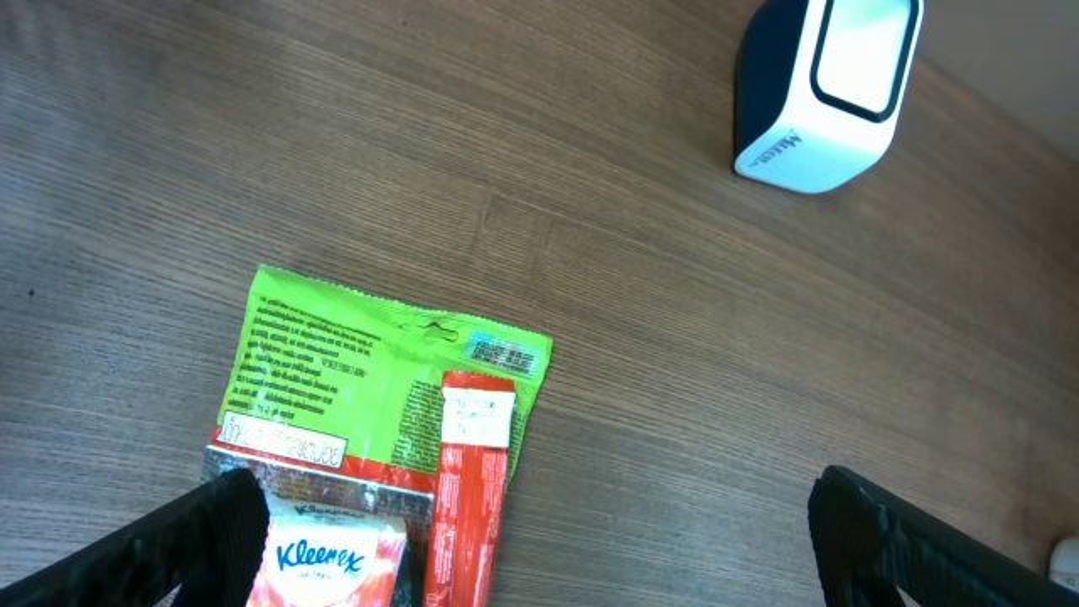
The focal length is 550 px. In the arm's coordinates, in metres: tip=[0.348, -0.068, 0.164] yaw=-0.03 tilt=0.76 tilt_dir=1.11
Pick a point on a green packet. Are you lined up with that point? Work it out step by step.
Green packet: at (331, 407)
Where the gripper would land if lowered vertically: (403, 453)
Offset right in the picture ≈ -0.031 m
Offset up in the picture ≈ 0.018 m
Picture right, in the arm's axes = (cos(yaw), sin(yaw)) = (cos(-0.03), sin(-0.03)) = (1.000, -0.030)
Picture up, in the arm's axes = (-sin(yaw), cos(yaw)) = (0.030, 1.000)
Move = offset right × picture right + offset up × picture up = -0.031 × (1.000, -0.030) + 0.018 × (0.030, 1.000) = (-0.030, 0.019) m
Target = tip + move = (0.348, -0.068) + (-0.030, 0.019) = (0.318, -0.049) m
Length of the move = √((-0.030)² + 0.019²) = 0.036 m
Lined up (within 0.02 m)? 0.036 ≥ 0.02, so no
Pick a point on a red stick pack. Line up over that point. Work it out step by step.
Red stick pack: at (477, 410)
Where the gripper would land if lowered vertically: (403, 453)
Offset right in the picture ≈ 0.030 m
Offset up in the picture ≈ 0.018 m
Picture right, in the arm's axes = (cos(yaw), sin(yaw)) = (cos(-0.03), sin(-0.03)) = (1.000, -0.030)
Picture up, in the arm's axes = (-sin(yaw), cos(yaw)) = (0.030, 1.000)
Move = offset right × picture right + offset up × picture up = 0.030 × (1.000, -0.030) + 0.018 × (0.030, 1.000) = (0.031, 0.017) m
Target = tip + move = (0.348, -0.068) + (0.031, 0.017) = (0.379, -0.051) m
Length of the move = √(0.031² + 0.017²) = 0.035 m
Already lined up (within 0.02 m)? 0.035 ≥ 0.02, so no
